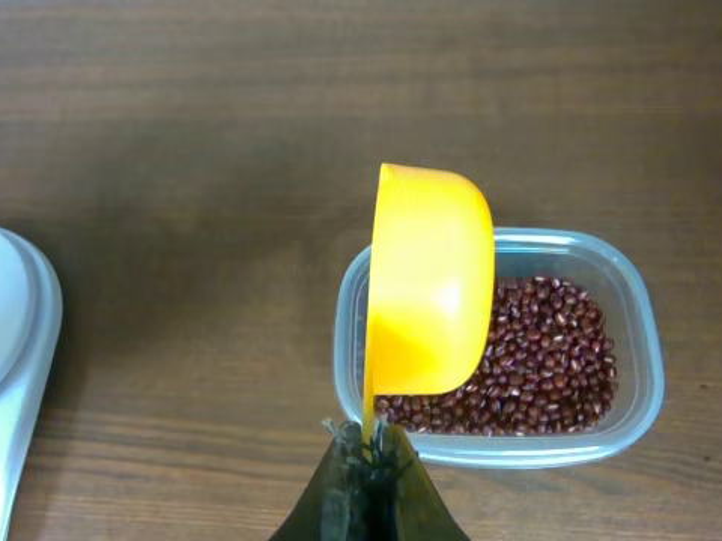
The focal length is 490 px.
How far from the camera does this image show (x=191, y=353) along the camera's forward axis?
13.05 inches

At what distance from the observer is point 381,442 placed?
0.083 m

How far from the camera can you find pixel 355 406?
0.782 feet

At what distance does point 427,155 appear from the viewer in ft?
1.240

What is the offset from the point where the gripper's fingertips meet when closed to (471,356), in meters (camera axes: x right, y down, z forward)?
(0.023, -0.014, 0.020)

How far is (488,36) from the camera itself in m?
0.421

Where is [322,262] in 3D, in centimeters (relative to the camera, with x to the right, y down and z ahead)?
(-2.7, -0.6, 35.0)

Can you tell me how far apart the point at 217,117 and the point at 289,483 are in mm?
290

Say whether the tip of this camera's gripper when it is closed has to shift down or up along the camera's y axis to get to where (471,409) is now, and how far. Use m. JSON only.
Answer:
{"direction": "down", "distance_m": 0.041}

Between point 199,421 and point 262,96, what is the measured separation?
26.4 centimetres

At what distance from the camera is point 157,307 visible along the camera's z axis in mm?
347

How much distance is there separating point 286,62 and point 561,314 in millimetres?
315

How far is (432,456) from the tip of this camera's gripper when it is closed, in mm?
146

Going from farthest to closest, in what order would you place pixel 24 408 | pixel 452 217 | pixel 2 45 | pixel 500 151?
pixel 2 45 → pixel 500 151 → pixel 24 408 → pixel 452 217

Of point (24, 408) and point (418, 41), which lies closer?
point (24, 408)

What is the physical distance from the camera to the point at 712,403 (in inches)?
11.40

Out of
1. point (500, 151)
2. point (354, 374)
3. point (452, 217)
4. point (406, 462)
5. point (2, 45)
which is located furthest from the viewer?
point (2, 45)

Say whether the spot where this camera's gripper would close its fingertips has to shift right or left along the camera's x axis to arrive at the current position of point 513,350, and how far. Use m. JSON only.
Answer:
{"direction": "right", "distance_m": 0.081}

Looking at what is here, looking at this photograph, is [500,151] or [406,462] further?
[500,151]

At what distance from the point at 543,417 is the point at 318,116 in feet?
0.931

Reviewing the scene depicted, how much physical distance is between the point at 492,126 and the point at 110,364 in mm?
329

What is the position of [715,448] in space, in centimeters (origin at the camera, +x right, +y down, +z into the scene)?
(21.0, 10.6, 28.0)

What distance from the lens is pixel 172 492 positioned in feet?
0.979

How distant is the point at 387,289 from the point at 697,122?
0.386m

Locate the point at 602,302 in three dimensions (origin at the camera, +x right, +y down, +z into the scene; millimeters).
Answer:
(135, 18, 267)

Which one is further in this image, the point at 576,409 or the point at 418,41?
the point at 418,41

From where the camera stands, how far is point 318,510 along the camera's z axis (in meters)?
0.062
